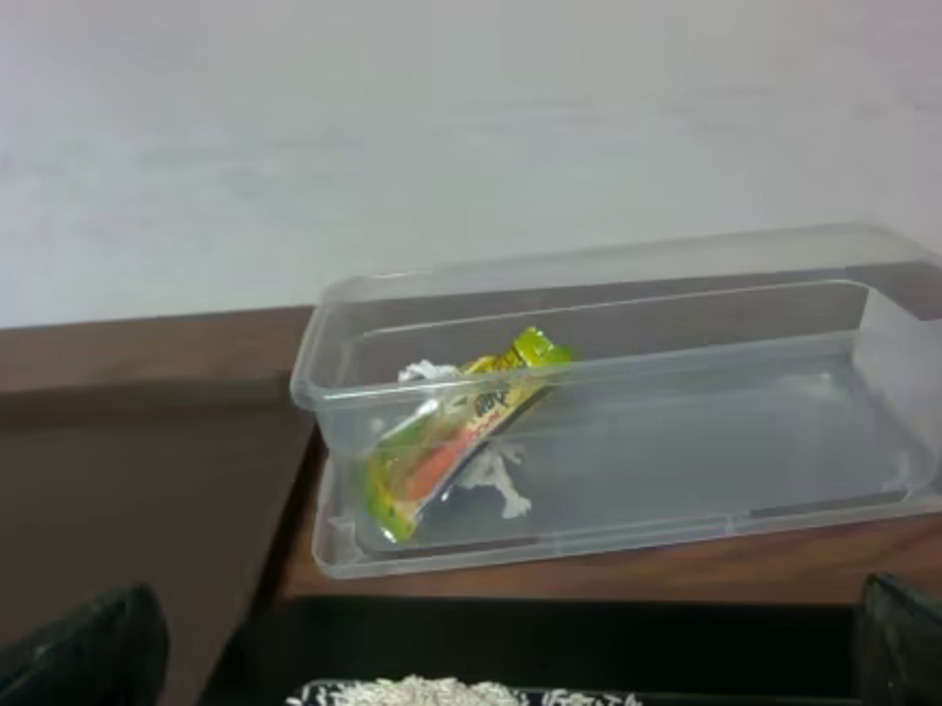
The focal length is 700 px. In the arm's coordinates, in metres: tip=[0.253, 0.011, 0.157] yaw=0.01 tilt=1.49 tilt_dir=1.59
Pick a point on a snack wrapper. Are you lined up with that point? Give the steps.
Snack wrapper: pixel (426, 448)
Spot straight below the gripper: below the picture
Gap right in the picture ~ -0.046 m
Gap up in the picture ~ 0.210 m
Picture right, in the arm's axes = (cos(yaw), sin(yaw)) = (cos(0.01), sin(0.01)) = (1.000, 0.010)
Picture up, in the arm's axes = (-sin(yaw), cos(yaw)) = (-0.010, 1.000)
Move = gap right * picture right + gap up * picture up = -0.046 * (1.000, 0.010) + 0.210 * (-0.010, 1.000) = (-0.048, 0.210) m
Goal = tip + move = (0.253, 0.011) + (-0.048, 0.210) = (0.205, 0.221) m
Length of the move = sqrt((-0.048)**2 + 0.210**2) = 0.215 m
Lined up (within 0.02 m)? 0.215 >= 0.02, so no
